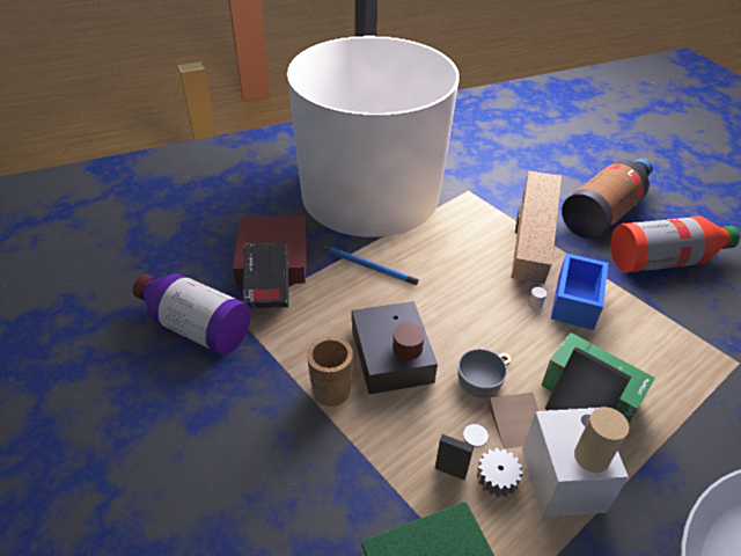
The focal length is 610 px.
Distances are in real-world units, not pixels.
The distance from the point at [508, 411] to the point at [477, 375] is 5.7 centimeters.
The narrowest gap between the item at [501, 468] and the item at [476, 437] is 1.5 centimeters.
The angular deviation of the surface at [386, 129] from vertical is 1 deg.
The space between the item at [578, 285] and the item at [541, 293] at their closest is 1.2 centimeters.
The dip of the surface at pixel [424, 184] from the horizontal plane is 88 deg.
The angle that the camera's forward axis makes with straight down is 46 deg.
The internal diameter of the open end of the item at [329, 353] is 3.7 centimeters.
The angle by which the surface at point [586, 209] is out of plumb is 0 deg.
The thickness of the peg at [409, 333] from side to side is 3.4 centimeters.
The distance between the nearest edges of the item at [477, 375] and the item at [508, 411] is 0.8 centimeters.
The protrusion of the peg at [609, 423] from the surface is 5.4 centimeters.
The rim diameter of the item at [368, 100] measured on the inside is 22.0 centimeters.
